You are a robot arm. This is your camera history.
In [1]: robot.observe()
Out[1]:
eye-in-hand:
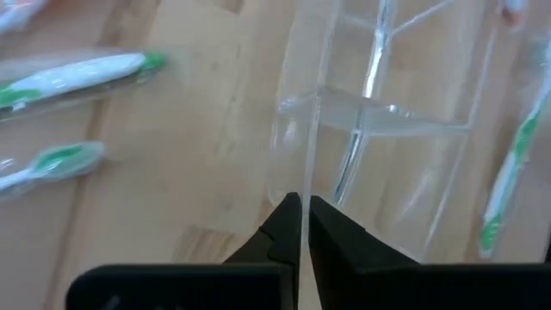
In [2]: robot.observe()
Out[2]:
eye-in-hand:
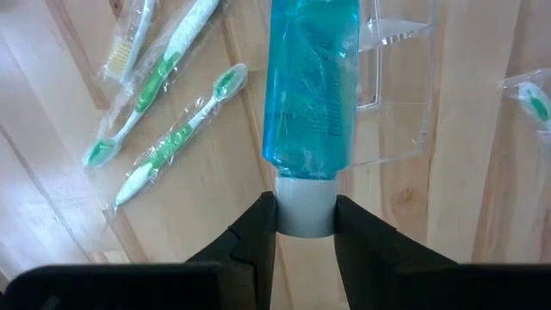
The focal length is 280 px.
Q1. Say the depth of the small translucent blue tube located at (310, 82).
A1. roughly 4 in

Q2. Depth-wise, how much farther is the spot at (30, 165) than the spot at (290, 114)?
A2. roughly 6 in

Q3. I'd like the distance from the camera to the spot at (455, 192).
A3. roughly 9 in

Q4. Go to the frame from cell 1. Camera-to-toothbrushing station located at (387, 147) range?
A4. roughly 8 in

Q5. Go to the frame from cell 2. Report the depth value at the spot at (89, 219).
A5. roughly 11 in

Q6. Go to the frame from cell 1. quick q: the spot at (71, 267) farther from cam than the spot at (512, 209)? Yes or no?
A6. no

